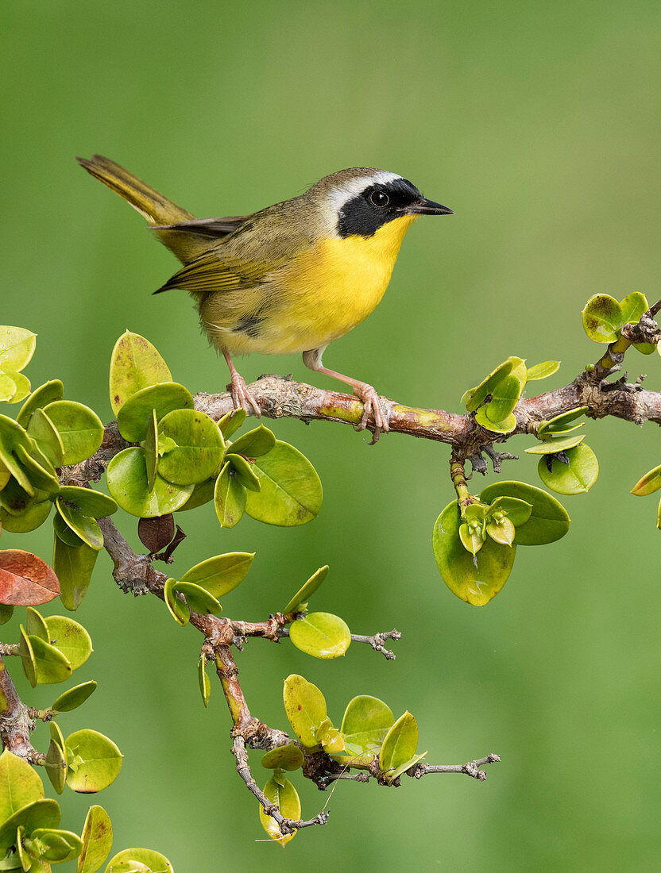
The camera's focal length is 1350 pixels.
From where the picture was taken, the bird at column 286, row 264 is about 39.5 centimetres away.
